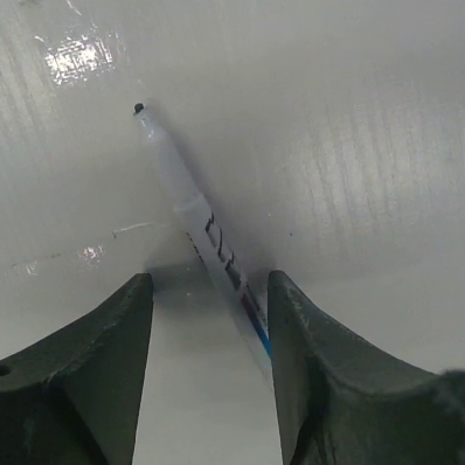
my fingertips and the uncapped pen at (194, 206): how far apart? Tell me briefly. Answer: 1.0 inches away.
